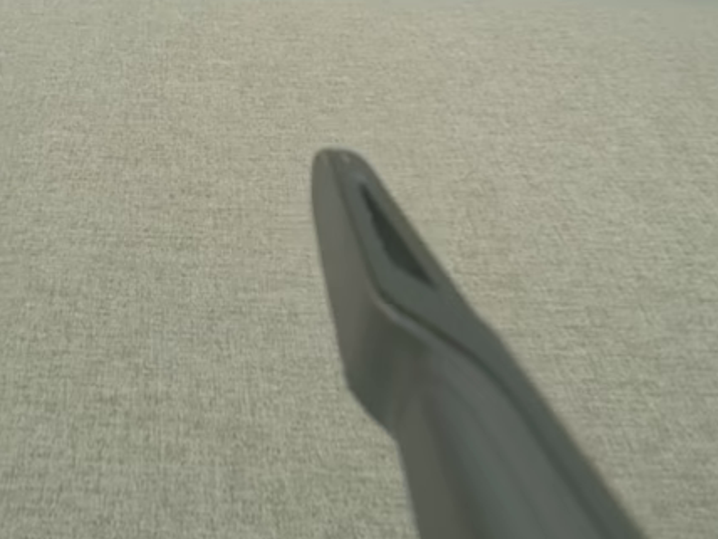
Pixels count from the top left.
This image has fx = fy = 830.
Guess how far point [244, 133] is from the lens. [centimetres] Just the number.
31.3

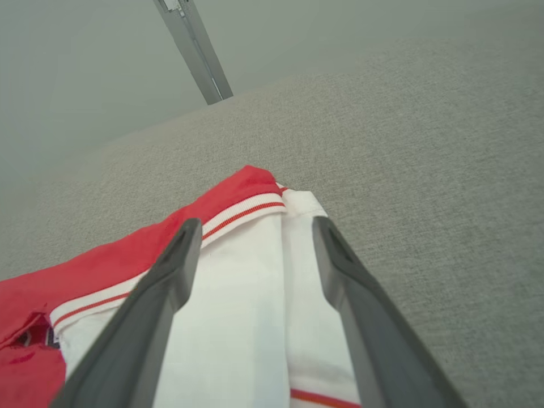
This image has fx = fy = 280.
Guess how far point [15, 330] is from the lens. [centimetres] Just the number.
17.3

